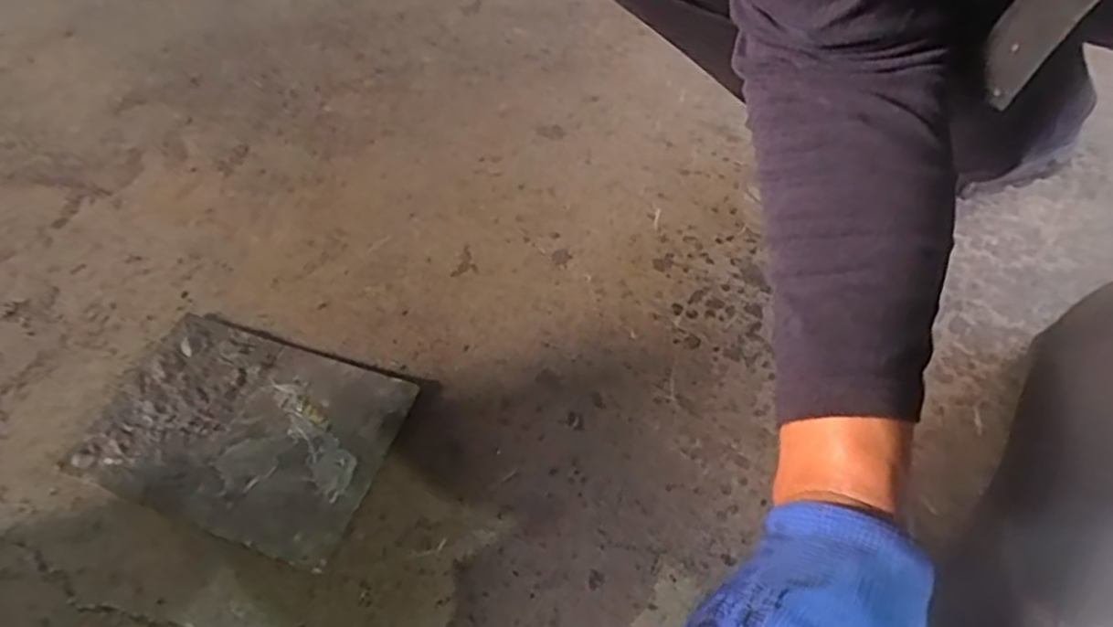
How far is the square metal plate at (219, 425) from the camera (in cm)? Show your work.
Edge pixels: (124, 380), (372, 482)
Real size ~ 17.5 cm
Size in the image = sqrt((372 - 124)**2 + (482 - 380)**2) = 268 px
Focal length ~ 730 px
Distance from the camera = focal length * real size / size in the image = 730 * 17.5 / 268 = 47.7 cm
